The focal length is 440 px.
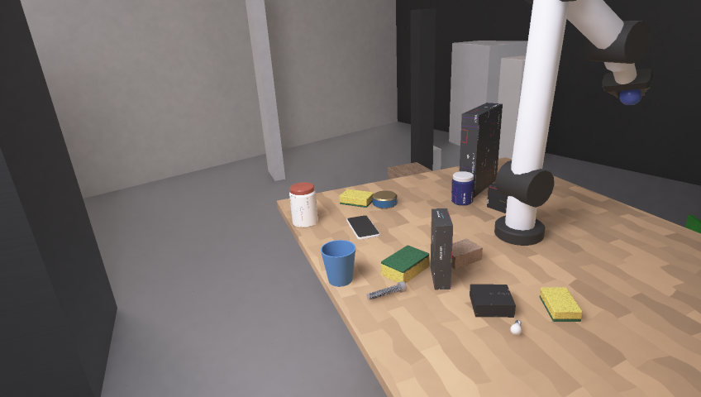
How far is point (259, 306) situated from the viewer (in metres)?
2.070

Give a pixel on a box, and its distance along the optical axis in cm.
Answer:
(492, 301), 92.6 cm

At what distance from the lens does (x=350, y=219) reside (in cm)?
139.0

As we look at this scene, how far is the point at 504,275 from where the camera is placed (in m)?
1.068

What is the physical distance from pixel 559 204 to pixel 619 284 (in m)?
0.455

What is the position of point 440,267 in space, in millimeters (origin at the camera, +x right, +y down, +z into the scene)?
(206, 159, 1006)

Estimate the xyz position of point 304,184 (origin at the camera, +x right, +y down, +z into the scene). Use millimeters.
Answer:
(-143, -43, 1366)

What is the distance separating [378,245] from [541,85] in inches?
23.14

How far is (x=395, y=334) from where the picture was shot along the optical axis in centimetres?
89.5

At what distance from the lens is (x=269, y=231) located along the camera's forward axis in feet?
9.153

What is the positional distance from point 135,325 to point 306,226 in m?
1.159

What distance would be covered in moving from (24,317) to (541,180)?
1587 mm

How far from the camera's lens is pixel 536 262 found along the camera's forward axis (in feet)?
3.658

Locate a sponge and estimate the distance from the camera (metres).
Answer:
[405,264], 1.067 metres

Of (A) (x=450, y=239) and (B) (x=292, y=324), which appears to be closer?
(A) (x=450, y=239)

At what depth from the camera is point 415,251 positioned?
1123mm

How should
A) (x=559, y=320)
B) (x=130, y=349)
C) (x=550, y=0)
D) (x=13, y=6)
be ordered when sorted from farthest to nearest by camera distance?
(x=130, y=349), (x=13, y=6), (x=550, y=0), (x=559, y=320)

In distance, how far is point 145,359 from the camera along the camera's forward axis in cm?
178.3

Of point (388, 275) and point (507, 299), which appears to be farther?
point (388, 275)
